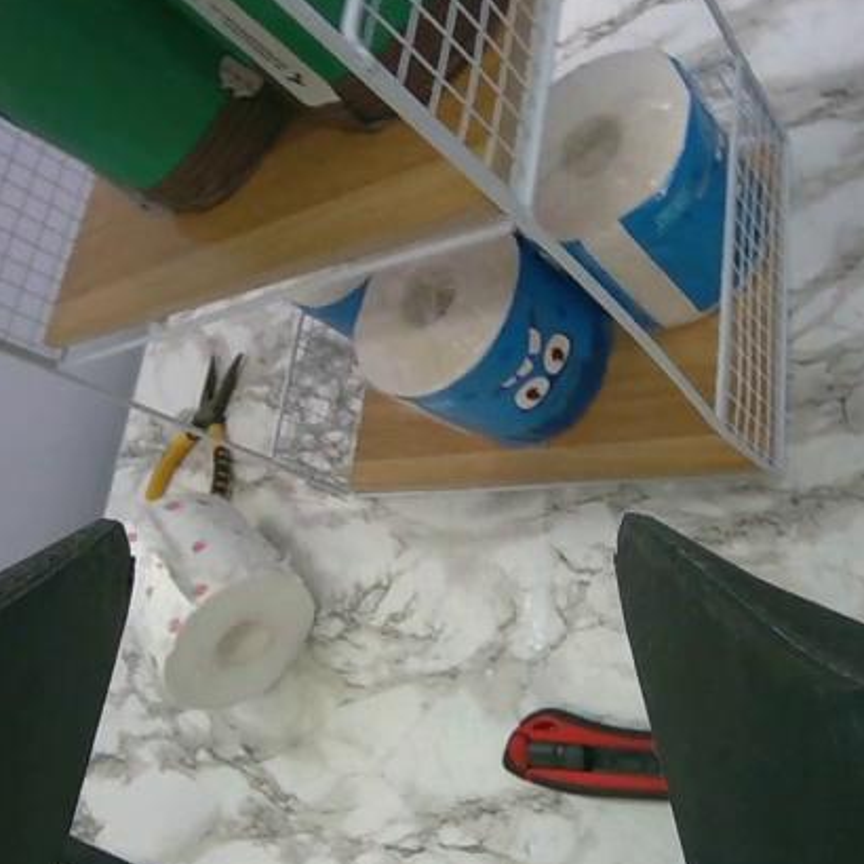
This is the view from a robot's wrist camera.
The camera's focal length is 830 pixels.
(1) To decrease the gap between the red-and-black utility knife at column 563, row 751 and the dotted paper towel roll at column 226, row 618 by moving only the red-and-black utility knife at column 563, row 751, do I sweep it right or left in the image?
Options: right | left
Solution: left
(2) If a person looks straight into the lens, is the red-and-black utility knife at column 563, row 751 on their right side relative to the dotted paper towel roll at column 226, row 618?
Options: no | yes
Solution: no
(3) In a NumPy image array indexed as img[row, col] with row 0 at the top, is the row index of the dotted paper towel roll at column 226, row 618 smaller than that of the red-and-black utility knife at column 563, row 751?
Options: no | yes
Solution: yes
